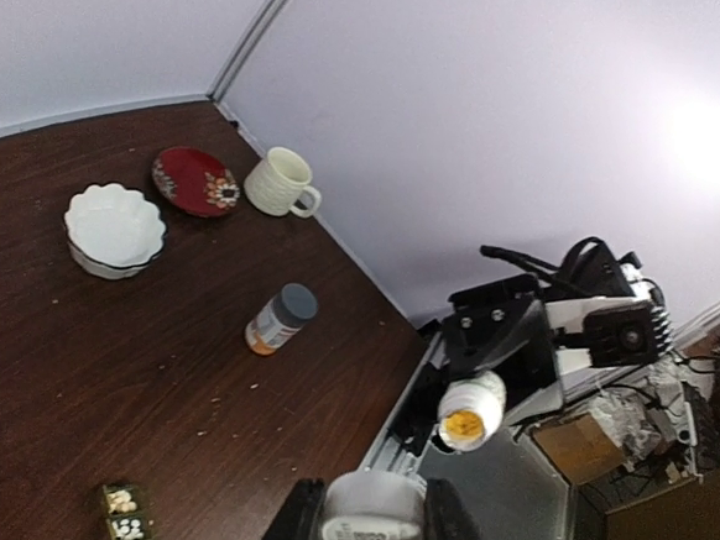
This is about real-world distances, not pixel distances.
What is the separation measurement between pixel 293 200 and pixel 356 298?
211 mm

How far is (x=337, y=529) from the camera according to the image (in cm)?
7.9

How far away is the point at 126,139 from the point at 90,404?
451mm

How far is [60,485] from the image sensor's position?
0.294 m

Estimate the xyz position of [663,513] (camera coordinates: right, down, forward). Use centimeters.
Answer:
(205.5, 163.5, 195.9)

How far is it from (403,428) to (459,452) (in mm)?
139

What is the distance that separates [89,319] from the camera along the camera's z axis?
1.361ft

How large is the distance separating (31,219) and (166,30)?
0.401 metres

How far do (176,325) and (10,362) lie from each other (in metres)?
0.216

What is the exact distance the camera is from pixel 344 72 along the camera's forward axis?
75.2cm

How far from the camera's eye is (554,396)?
0.753 feet

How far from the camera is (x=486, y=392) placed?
0.178 meters

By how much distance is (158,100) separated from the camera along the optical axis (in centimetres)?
71.8

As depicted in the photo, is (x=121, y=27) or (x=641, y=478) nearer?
(x=121, y=27)

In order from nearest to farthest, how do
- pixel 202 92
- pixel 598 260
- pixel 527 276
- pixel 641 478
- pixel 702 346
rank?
pixel 527 276
pixel 598 260
pixel 702 346
pixel 202 92
pixel 641 478

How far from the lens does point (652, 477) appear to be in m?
2.978

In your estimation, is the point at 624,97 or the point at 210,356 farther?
the point at 624,97

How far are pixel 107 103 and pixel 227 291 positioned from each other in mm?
427

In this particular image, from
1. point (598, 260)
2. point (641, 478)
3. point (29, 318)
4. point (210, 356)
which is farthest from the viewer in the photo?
point (641, 478)

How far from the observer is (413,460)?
60.5 centimetres

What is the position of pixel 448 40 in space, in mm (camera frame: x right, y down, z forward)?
(153, -407, 649)

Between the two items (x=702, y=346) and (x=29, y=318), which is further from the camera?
(x=702, y=346)

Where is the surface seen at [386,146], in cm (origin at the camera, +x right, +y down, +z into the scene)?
(5.0, -23.6, 77.2)
